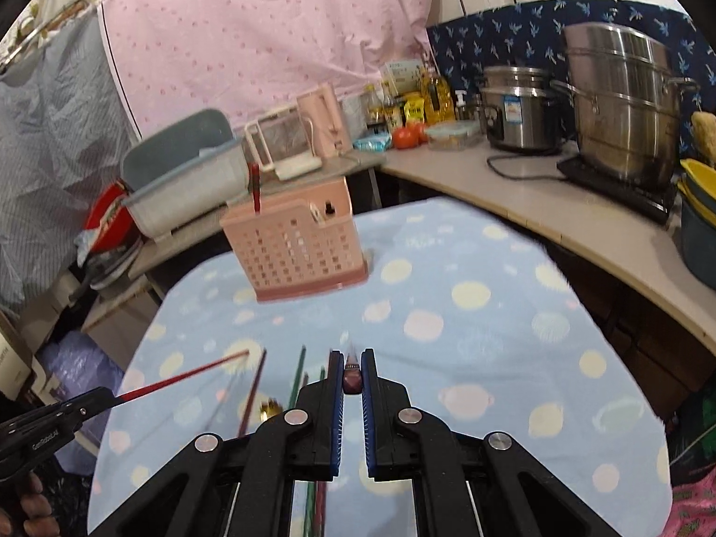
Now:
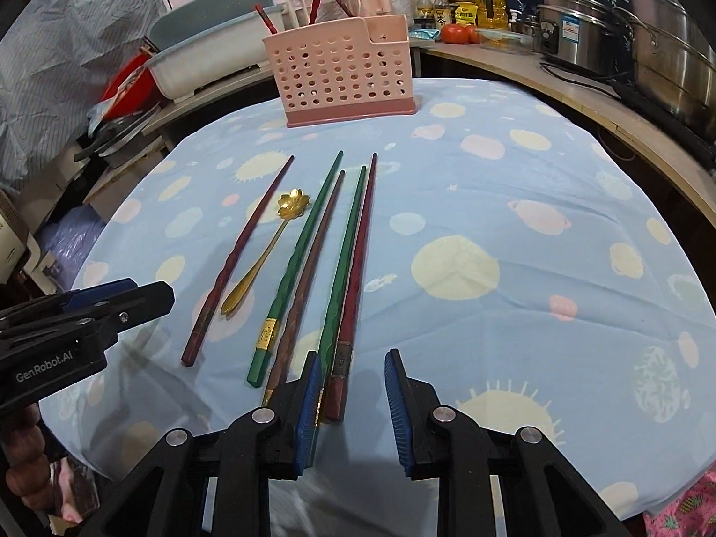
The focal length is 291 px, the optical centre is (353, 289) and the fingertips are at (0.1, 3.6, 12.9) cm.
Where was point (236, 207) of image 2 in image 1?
[228, 405]
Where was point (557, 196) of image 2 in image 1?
[487, 371]
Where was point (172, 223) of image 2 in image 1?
[177, 412]
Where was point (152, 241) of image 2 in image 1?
[164, 423]
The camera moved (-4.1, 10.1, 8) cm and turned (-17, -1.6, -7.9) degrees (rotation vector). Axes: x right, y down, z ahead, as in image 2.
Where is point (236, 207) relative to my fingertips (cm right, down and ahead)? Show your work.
Same point in image 1: (228, 405)
Lens distortion: too large to triangulate
Depth by eye ~ 25.5 cm
Right of the camera ~ -11.3 cm
Down from the camera ~ -7.8 cm
Offset = (right, down, depth) - fingertips = (-11.3, -7.8, 25.5) - (0.1, 3.6, 12.9) = (-11.4, -11.4, 12.6) cm
Between the fingers? no
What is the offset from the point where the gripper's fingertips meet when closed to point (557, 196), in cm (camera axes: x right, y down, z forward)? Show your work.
Same point in image 1: (487, 371)
Lens distortion: too large to triangulate
Depth by eye ~ 19.7 cm
Right of the camera ~ 17.6 cm
Down from the camera ~ -8.0 cm
Offset = (right, down, depth) - fingertips = (17.6, -8.0, 19.7) - (0.1, 3.6, 12.9) = (17.5, -11.6, 6.8) cm
Between the fingers? no
